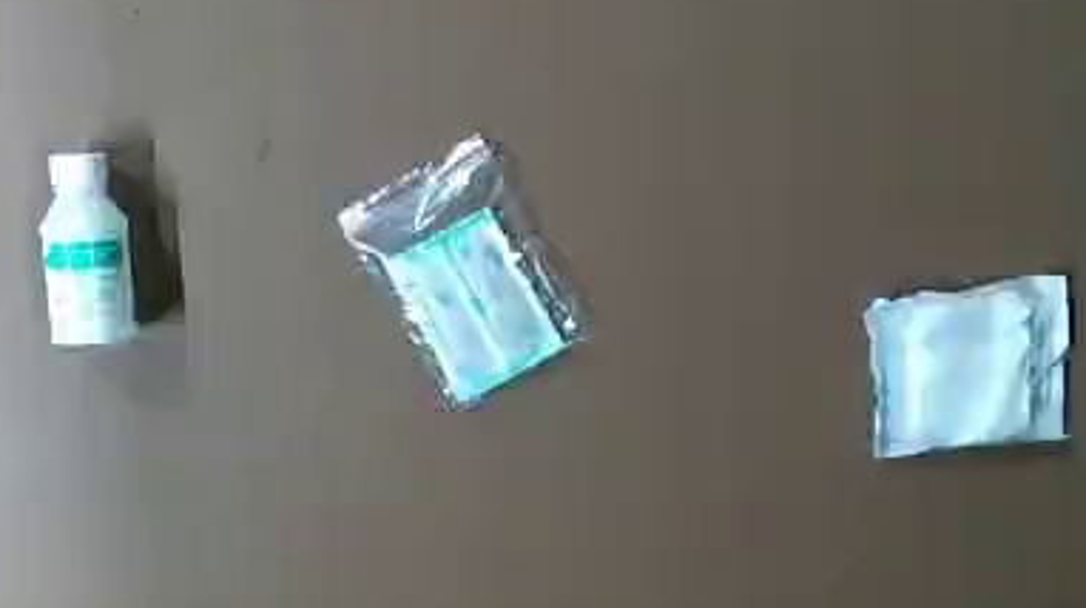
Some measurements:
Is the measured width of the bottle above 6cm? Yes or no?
No
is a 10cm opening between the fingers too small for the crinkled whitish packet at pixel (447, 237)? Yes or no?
No
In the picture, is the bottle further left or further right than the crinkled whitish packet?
Left
